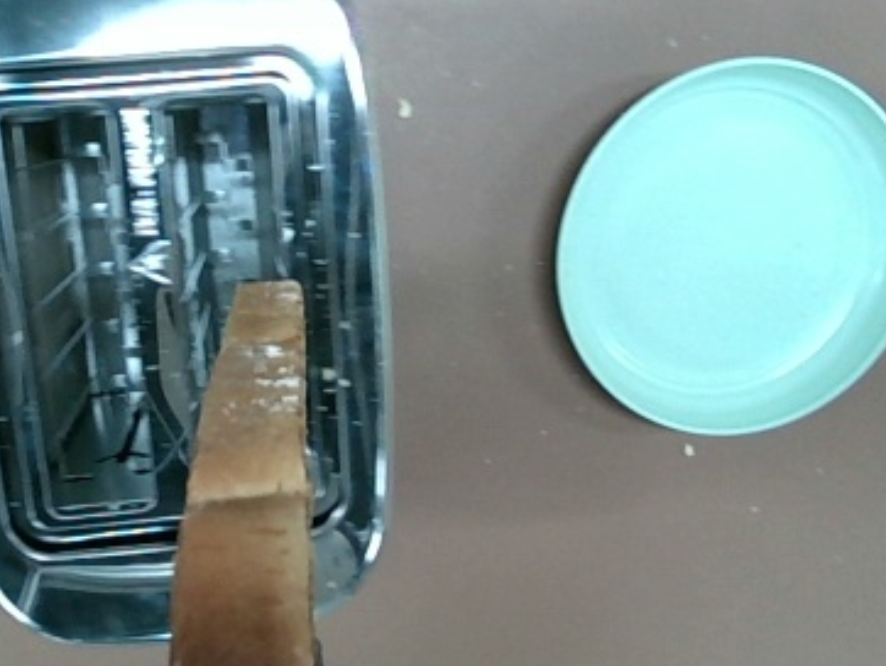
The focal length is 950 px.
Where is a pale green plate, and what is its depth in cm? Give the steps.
Pixel: (742, 224)
Edge pixels: (604, 383), (879, 108)
Size in pixels = sqrt((879 - 604)**2 + (383 - 108)**2) = 389 px
True size ~ 19.7 cm
Depth = focal length * true size / size in pixels = 950 * 19.7 / 389 = 48.1 cm
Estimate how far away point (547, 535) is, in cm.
54.7
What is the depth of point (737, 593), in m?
0.566
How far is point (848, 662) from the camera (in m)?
0.583
